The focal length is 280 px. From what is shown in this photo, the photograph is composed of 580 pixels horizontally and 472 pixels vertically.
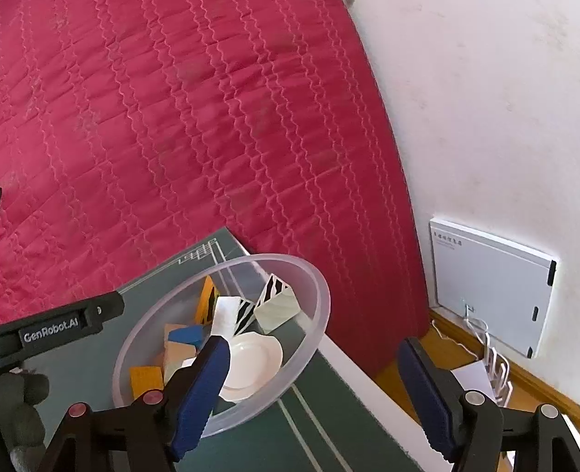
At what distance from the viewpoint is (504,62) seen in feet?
1.11

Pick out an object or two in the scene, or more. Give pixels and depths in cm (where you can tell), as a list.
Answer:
- white wall (542, 114)
- white box (491, 284): 60.1 cm
- small white dish (252, 362): 19.5 cm

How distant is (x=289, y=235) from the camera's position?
65.6cm

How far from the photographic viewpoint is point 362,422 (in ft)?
0.46

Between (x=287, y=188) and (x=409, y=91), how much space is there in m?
0.40

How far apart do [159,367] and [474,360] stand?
0.96 meters

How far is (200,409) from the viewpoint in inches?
2.94

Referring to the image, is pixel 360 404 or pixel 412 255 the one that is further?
pixel 412 255

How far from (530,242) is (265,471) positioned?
2.146 ft

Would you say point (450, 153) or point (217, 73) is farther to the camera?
point (450, 153)

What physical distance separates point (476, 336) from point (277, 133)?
83.5 cm

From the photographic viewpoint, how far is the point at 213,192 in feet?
1.92

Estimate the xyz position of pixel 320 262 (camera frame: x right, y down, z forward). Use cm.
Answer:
(7.4, 6.4, 69.6)

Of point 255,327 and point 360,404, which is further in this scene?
point 255,327

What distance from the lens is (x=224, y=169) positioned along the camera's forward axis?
58.2cm

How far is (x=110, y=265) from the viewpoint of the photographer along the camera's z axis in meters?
0.53

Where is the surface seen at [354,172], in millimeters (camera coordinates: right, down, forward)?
(158, -162, 688)

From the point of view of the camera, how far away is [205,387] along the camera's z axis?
8.2 cm
